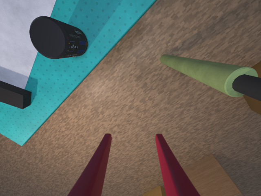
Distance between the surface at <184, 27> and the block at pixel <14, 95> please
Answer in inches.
The block at pixel <14, 95> lies at a distance from the surface at <184, 27> of about 50.2 inches.
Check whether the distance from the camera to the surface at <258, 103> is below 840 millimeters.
no
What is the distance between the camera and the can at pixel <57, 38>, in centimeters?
From the viewpoint of this photo, the can at pixel <57, 38> is 21.6 centimeters away.
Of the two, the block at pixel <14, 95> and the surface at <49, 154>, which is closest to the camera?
Of the block at pixel <14, 95> and the surface at <49, 154>, the one in front from the camera's view is the block at pixel <14, 95>.
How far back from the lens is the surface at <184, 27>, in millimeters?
The camera sees the surface at <184, 27> at a depth of 1048 millimeters.
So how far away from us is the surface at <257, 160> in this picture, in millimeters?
The z-distance from the camera to the surface at <257, 160> is 1676 millimeters.
